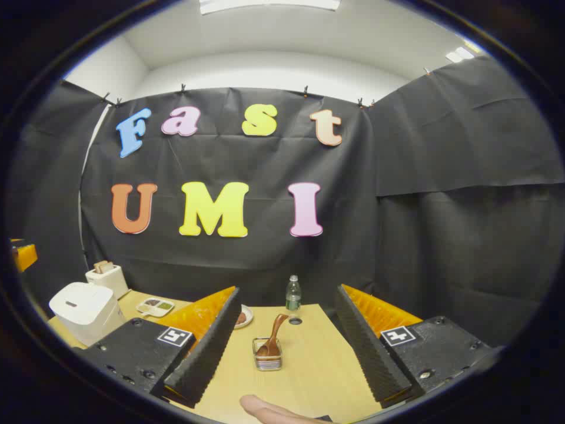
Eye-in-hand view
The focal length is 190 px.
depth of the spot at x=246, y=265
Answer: Its depth is about 89.1cm.
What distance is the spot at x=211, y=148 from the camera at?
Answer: Looks like 90.0cm.
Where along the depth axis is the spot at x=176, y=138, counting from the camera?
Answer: I'd say 85.2cm.
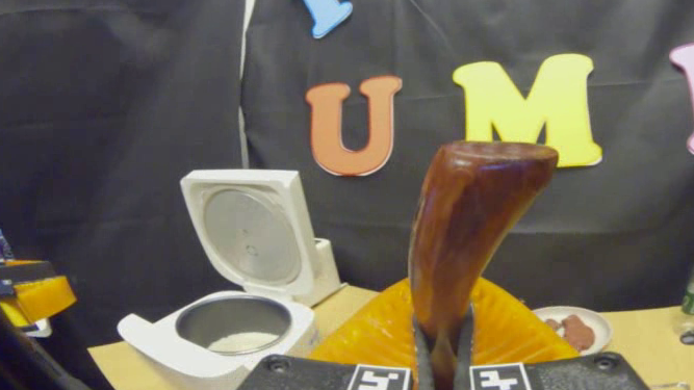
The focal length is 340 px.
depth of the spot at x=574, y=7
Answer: Its depth is about 53.8cm.
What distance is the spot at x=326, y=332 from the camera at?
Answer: Looks like 67.0cm.
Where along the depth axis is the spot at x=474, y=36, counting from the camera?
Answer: I'd say 69.9cm.
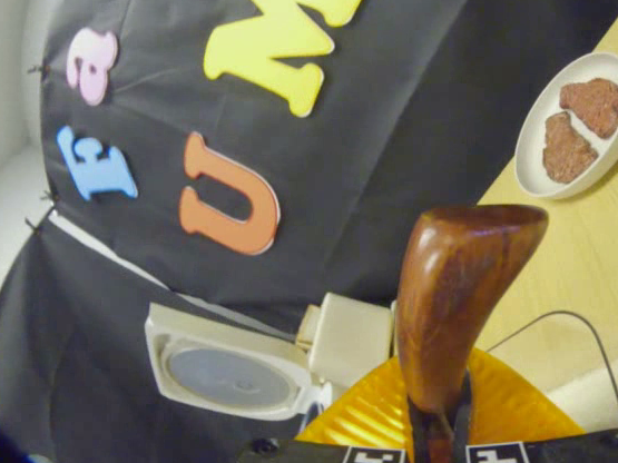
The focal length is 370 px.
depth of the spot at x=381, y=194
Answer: Its depth is about 70.6cm.
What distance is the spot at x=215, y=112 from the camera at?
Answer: Looks like 73.2cm.
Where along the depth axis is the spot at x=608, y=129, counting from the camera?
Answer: I'd say 24.0cm.
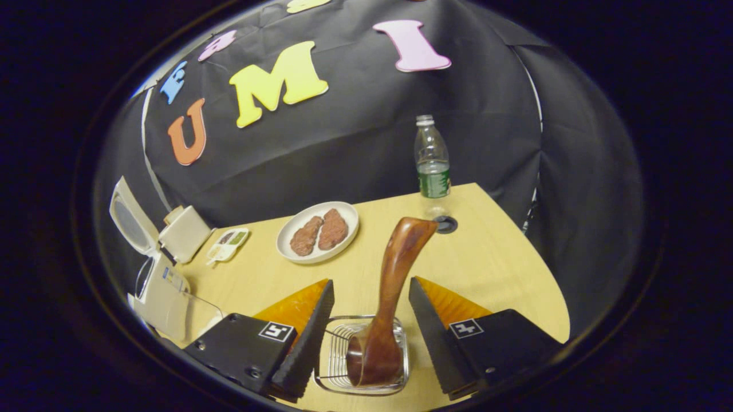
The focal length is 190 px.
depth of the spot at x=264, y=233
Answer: Its depth is about 48.1cm.
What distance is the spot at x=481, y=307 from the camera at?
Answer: Looks like 8.1cm.
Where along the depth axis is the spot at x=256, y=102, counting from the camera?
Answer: I'd say 42.1cm.
